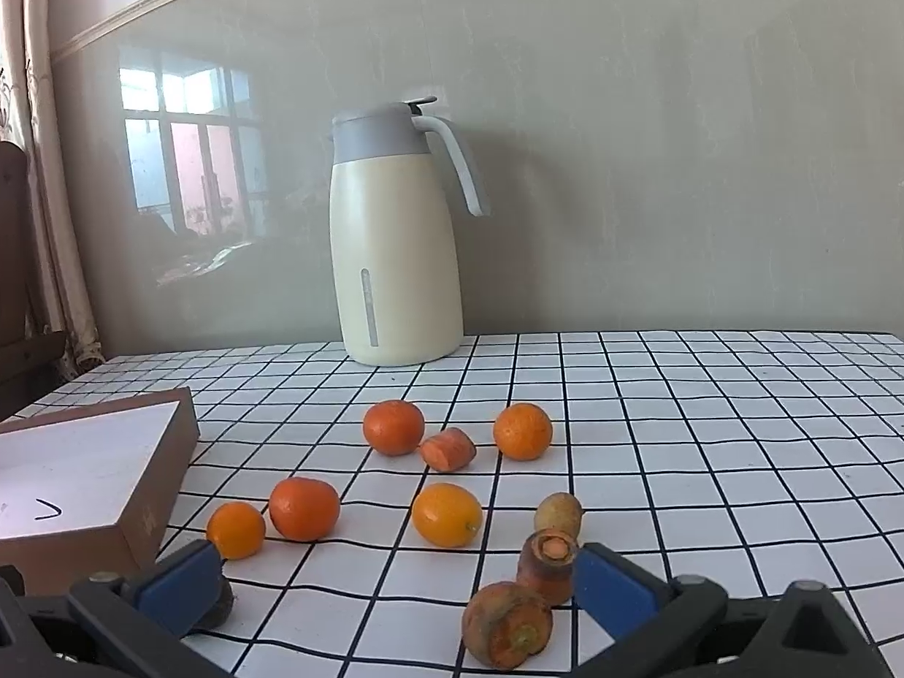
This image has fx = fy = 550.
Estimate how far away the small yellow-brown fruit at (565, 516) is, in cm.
27.5
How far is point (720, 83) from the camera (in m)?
0.47
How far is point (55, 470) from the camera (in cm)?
41.1
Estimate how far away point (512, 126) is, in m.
0.56
